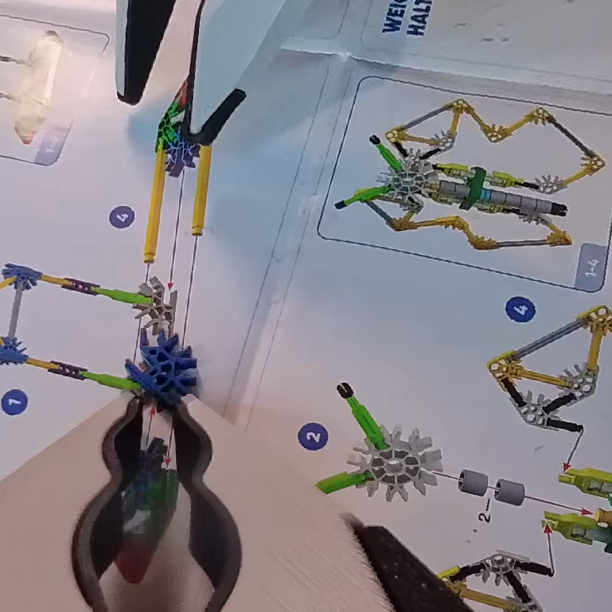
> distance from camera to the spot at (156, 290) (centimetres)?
roughly 17.1 cm
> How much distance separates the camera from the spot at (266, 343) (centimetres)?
roughly 16.6 cm
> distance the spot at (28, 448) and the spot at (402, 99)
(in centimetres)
roughly 14.0 cm
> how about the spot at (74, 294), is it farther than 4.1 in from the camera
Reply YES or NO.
YES
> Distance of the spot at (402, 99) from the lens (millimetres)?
roughly 207 mm
